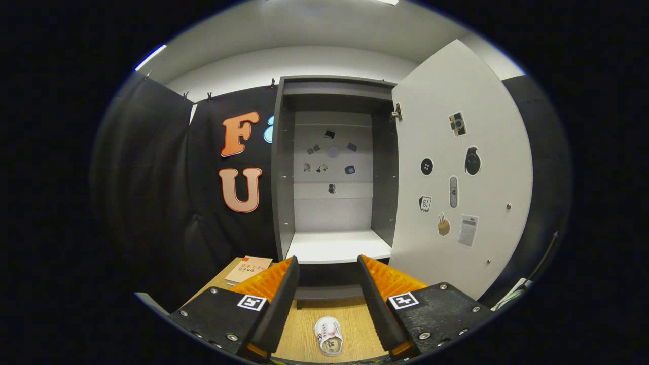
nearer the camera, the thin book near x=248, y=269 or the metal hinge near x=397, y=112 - the metal hinge
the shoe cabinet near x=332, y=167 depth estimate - 70 centimeters
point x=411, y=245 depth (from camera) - 35 centimeters
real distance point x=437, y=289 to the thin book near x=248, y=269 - 75 centimeters
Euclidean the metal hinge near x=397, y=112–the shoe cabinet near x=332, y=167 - 38 centimeters
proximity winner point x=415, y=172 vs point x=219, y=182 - point x=415, y=172
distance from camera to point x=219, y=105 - 77 centimeters
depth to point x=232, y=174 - 81 centimeters
